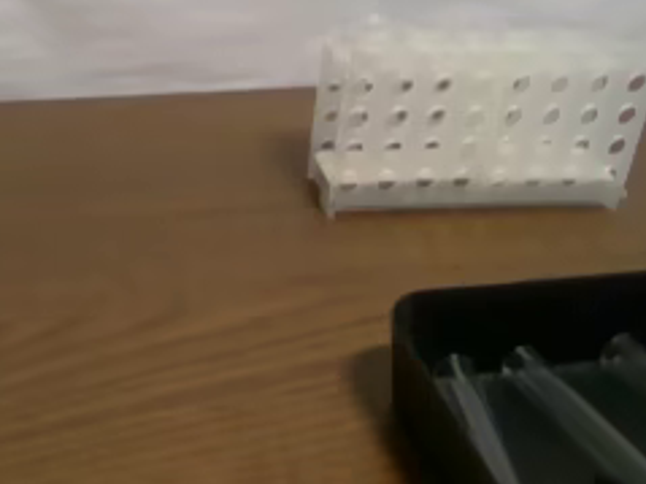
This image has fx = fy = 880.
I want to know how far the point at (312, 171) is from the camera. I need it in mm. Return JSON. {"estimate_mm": 513}
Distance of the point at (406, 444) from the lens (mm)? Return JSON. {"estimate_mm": 363}
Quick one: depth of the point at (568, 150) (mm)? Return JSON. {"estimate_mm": 538}
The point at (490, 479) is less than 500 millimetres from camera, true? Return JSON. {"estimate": true}
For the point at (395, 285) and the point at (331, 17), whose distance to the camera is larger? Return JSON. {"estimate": "point at (331, 17)"}
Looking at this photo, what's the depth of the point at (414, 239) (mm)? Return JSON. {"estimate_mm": 499}
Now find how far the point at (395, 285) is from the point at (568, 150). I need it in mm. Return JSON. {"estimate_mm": 149}
